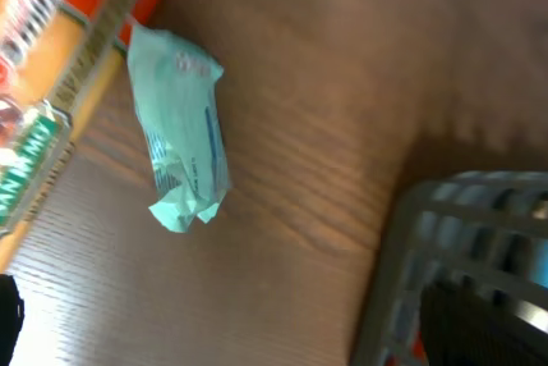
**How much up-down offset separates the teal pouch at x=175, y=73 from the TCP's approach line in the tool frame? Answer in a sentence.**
The end-effector-frame vertical offset from the gripper line to the teal pouch comes out to 0.009 metres up.

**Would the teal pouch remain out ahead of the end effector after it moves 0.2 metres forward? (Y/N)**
N

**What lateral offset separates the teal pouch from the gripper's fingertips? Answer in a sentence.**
The side offset from the fingertips to the teal pouch works out to 0.025 metres to the left.

